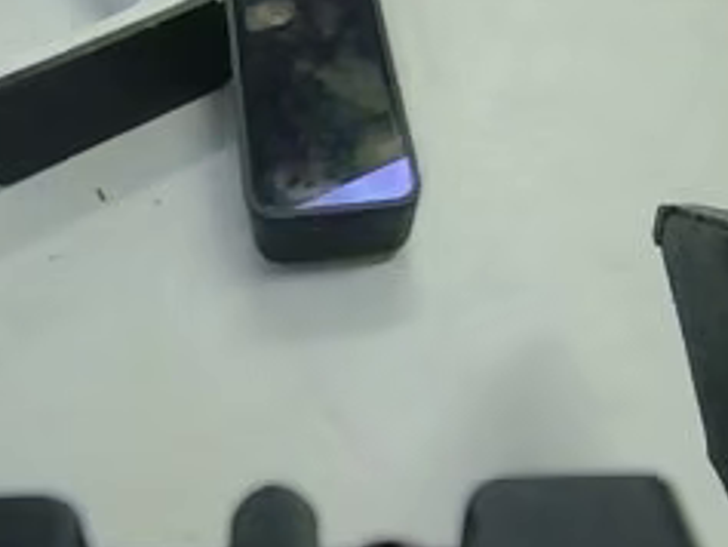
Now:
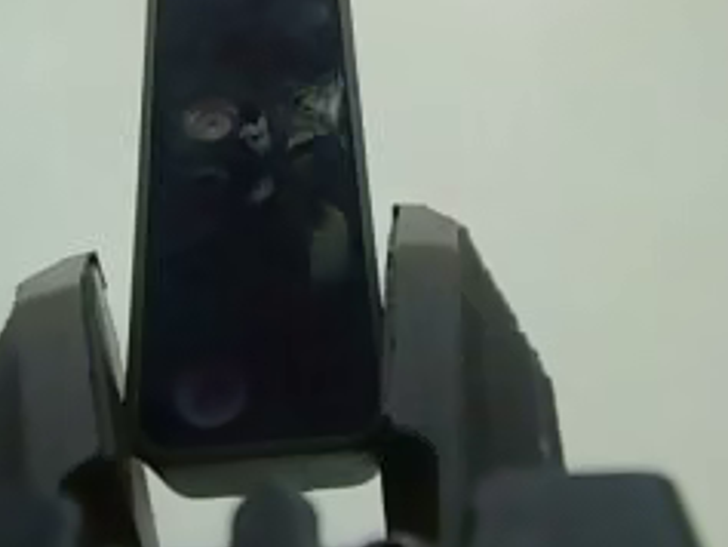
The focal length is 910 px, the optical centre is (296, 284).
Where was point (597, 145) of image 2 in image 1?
out of view
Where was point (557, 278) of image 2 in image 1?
out of view
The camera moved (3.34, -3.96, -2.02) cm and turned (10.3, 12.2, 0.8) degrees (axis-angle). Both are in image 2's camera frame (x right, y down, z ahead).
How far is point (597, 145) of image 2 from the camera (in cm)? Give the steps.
Match in image 1: out of view, so can't triangulate
Depth: about 28.8 cm
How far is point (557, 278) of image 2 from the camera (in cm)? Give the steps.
Match in image 1: out of view, so can't triangulate
Depth: about 24.8 cm
